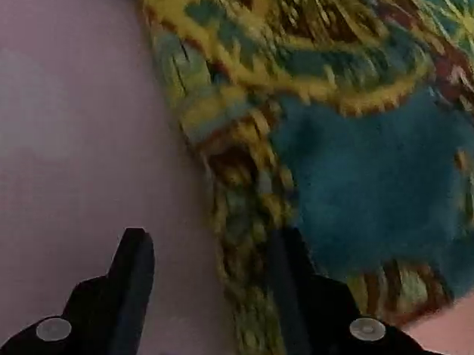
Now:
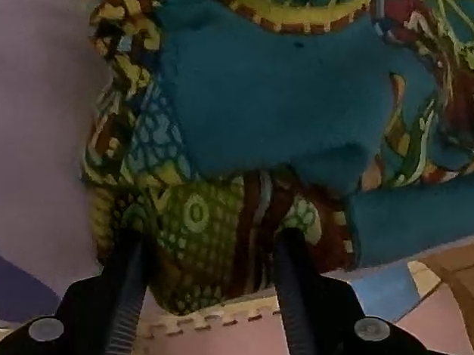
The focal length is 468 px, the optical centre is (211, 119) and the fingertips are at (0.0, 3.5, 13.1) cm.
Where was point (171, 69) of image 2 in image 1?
[306, 199]
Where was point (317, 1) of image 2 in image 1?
[388, 82]
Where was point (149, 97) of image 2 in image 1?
[290, 226]
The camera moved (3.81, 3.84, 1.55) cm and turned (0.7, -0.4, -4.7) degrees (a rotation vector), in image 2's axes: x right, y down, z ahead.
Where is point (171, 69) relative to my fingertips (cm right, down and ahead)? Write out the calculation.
Same point in image 1: (306, 199)
Lens distortion: small
Without the rotation = (306, 199) rotated by (-0.7, 0.4, 4.7) degrees = (302, 213)
Parallax in y = 213 - 69 = 144 px
Pixels from centre = 213 - 119 = 94 px
Depth = (focal length · move down - pixels from centre · move ahead) / parallax = (468 · 3.84 - 94 · 1.55) / 144 = (1797.12 - 145.7) / 144 = 1651.42 / 144 = 11.5 cm
Right of the camera = (x - centre x) · depth / focal length = (171 - 211) · 11.5 / 468 = -1.0 cm
Down from the camera = (y - centre y) · depth / focal length = (69 - 119) · 11.5 / 468 = -1.2 cm
From the fingertips = (right, down, depth) - fingertips = (-1.0, -1.2, 11.5) - (0.0, 3.5, 13.1) = (-1.0, -4.7, -1.6) cm
Between the fingers? no
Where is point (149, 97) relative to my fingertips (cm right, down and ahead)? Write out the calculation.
Same point in image 1: (290, 226)
Lens distortion: small
Without the rotation = (290, 226) rotated by (-0.7, 0.4, 4.7) degrees = (284, 238)
Parallax in y = 238 - 97 = 141 px
Pixels from centre = 238 - 119 = 119 px
Depth = (focal length · move down - pixels from centre · move ahead) / parallax = (468 · 3.84 - 119 · 1.55) / 141 = (1797.12 - 184.45) / 141 = 1612.67 / 141 = 11.4 cm
Right of the camera = (x - centre x) · depth / focal length = (149 - 211) · 11.4 / 468 = -1.5 cm
Down from the camera = (y - centre y) · depth / focal length = (97 - 119) · 11.4 / 468 = -0.5 cm
From the fingertips = (right, down, depth) - fingertips = (-1.5, -0.5, 11.4) - (0.0, 3.5, 13.1) = (-1.5, -4.0, -1.7) cm
Between the fingers? no
